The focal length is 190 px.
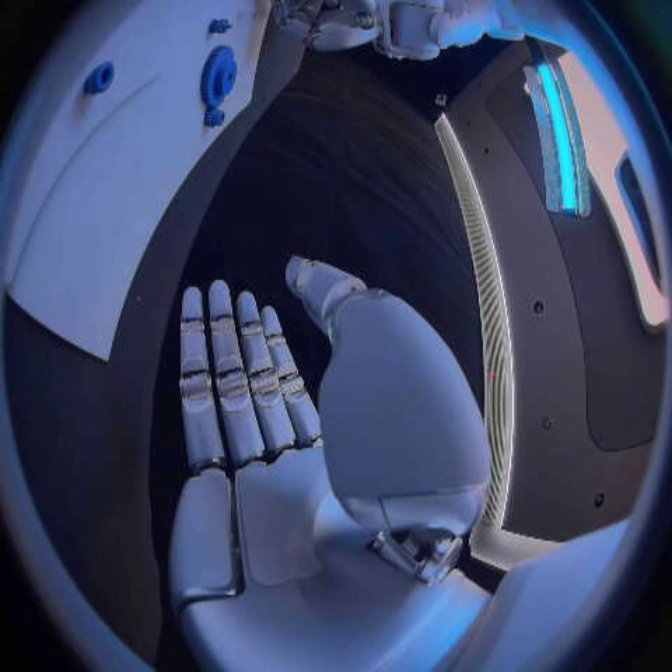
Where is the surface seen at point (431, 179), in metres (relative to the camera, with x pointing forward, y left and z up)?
(1.234, -0.841, 1.032)

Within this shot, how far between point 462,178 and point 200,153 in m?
2.177

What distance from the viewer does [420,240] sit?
0.991 m

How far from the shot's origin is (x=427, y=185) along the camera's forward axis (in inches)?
46.46

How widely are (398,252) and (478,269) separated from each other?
85.1 centimetres

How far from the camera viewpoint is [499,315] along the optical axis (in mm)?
1040

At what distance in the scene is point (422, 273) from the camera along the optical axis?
3.072 ft

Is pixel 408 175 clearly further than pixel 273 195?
Yes

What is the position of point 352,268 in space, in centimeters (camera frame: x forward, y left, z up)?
(77.6, -9.4, 22.9)

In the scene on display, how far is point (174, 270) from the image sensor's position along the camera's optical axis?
0.220 m

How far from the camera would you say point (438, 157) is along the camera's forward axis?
4.683ft

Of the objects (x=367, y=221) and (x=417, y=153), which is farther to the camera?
(x=417, y=153)

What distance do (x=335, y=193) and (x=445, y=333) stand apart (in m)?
0.817

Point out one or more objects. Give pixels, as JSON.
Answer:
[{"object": "gear", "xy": [217, 77]}]

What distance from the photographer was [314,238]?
28.95 inches

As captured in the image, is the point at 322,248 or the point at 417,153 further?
the point at 417,153

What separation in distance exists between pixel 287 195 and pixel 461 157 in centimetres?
200.2

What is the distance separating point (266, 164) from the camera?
71.7 centimetres
